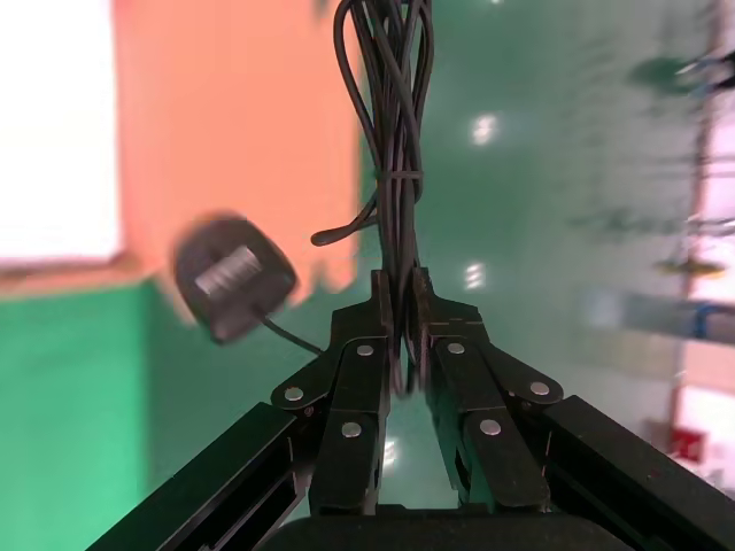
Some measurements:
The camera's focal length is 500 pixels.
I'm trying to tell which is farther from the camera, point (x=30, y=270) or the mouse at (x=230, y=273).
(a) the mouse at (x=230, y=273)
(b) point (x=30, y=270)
(a)
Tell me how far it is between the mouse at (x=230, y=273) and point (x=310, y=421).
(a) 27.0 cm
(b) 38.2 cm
(b)
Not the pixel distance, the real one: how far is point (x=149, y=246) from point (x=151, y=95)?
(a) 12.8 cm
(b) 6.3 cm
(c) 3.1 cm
(a)
